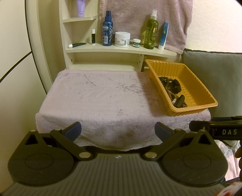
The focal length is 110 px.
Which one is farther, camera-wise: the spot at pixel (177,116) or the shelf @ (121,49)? the shelf @ (121,49)
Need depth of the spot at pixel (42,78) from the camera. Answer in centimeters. 52.6 cm
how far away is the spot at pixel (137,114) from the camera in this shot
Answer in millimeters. 312 mm
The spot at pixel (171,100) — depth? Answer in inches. 12.6 in
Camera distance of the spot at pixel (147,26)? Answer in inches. 15.4 in
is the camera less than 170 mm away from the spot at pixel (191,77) no
